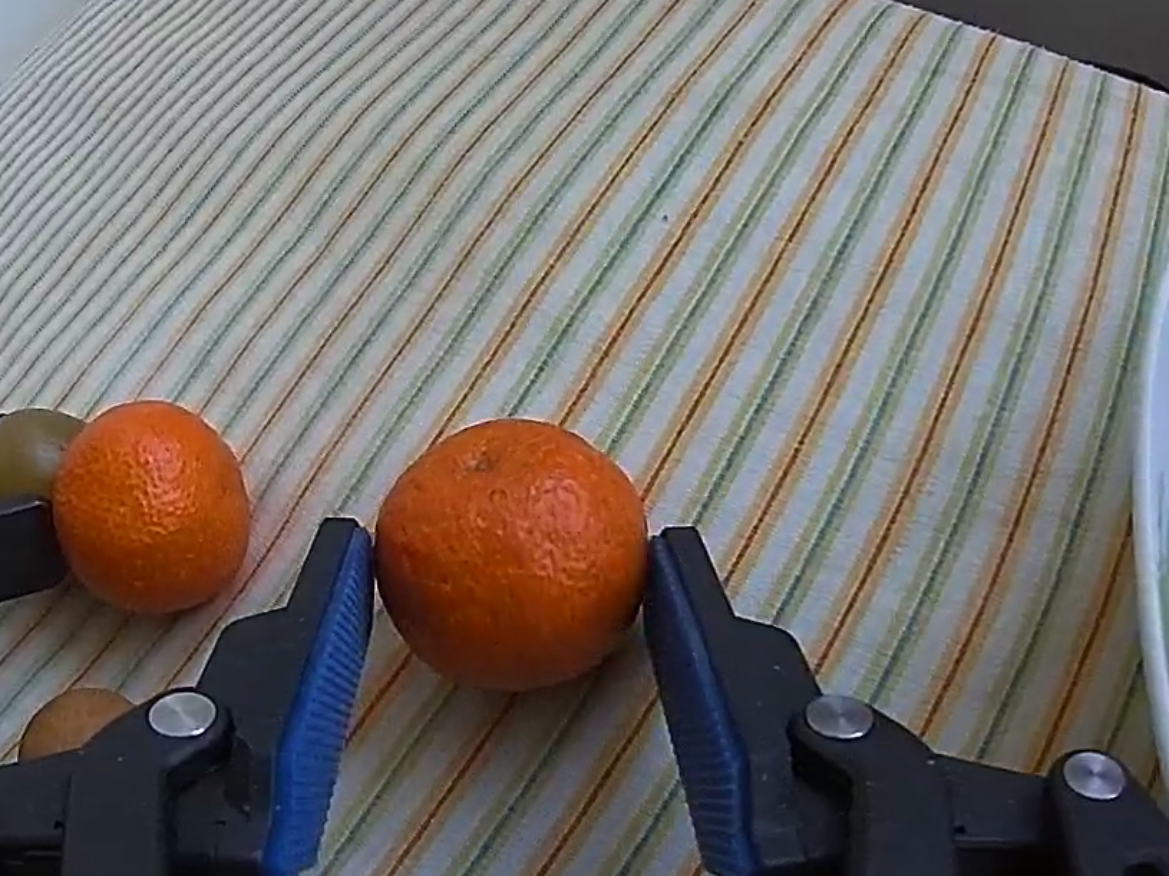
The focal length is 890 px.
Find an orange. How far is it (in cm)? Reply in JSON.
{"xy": [511, 548], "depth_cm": 10.7}
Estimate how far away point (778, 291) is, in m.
0.154
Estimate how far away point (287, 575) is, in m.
0.149
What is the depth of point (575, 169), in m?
0.182
